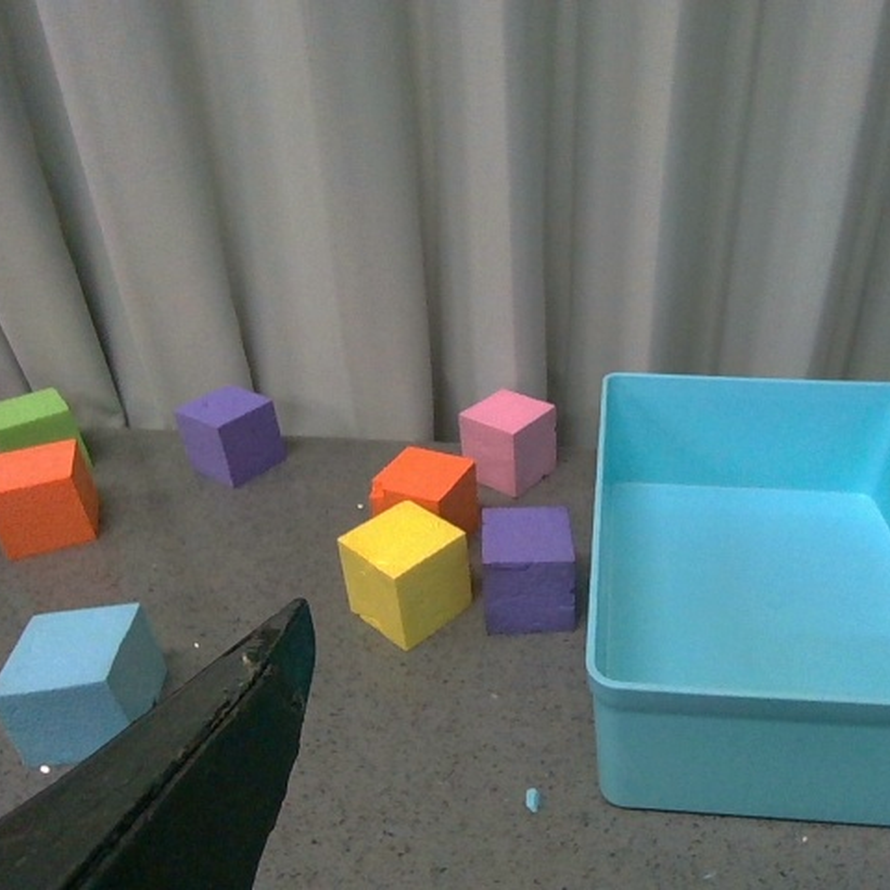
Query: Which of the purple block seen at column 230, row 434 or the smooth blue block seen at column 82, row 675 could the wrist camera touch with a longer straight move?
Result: the purple block
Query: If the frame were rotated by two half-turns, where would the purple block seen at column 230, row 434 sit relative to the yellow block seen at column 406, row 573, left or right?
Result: left
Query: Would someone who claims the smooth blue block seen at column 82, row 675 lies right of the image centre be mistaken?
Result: yes
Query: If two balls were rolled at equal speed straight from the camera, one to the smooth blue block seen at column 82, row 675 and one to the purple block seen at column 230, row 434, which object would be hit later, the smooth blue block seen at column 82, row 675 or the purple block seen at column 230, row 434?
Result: the purple block
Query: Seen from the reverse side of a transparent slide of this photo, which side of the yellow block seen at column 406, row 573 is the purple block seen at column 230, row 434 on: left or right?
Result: right
